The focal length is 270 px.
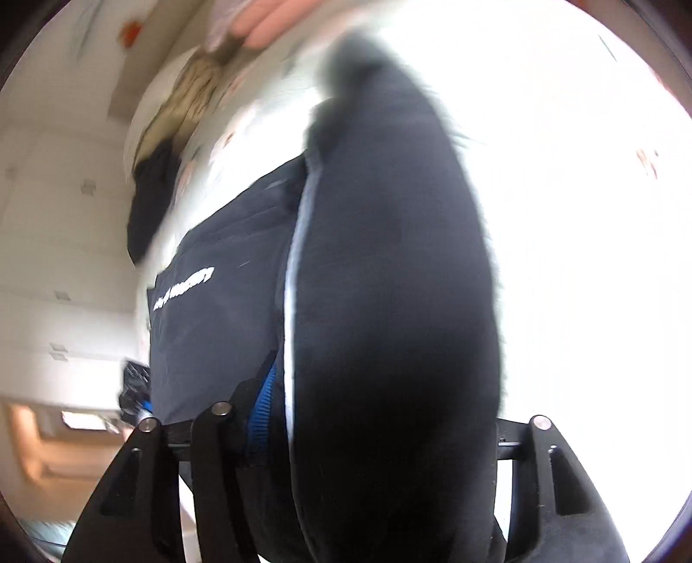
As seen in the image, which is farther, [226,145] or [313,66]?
[226,145]

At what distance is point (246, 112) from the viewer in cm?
43.0

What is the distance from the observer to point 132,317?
3.402 feet

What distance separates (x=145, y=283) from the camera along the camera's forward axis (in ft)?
2.690

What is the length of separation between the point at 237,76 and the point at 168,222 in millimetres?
528

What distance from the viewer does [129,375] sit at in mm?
357

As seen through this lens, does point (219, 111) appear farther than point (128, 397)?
Yes

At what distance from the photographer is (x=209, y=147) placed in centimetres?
55.0

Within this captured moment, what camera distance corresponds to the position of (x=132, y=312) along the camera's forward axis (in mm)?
1046

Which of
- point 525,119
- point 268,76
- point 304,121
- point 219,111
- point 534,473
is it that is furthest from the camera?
point 219,111

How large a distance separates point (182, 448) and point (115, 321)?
1563 mm

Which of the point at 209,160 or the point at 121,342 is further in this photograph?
the point at 121,342

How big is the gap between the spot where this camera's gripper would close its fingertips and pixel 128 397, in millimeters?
409

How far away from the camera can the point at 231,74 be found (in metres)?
0.702

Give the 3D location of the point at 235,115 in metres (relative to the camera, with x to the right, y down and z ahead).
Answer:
(-0.244, -0.394, 0.476)

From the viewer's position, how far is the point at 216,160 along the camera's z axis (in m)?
0.481

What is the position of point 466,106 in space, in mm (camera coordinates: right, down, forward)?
(97, -142, 155)

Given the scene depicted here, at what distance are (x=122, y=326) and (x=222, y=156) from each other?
119.4 cm

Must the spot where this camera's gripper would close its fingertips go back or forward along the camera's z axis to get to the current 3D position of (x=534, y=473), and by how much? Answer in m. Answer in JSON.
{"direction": "back", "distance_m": 0.086}

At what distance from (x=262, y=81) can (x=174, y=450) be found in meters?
0.631

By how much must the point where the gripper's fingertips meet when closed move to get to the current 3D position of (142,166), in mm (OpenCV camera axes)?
(-889, -581, 709)

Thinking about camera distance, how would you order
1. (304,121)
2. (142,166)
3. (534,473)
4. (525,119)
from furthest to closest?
(142,166), (304,121), (525,119), (534,473)

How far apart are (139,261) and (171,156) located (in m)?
0.497

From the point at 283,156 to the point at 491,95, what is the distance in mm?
249

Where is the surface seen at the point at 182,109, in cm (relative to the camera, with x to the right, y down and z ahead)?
(-62.1, -69.2, 71.4)

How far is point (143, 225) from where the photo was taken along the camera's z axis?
0.811 m

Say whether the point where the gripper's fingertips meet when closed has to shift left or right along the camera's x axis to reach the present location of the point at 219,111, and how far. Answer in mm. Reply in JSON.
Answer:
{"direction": "left", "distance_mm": 362}
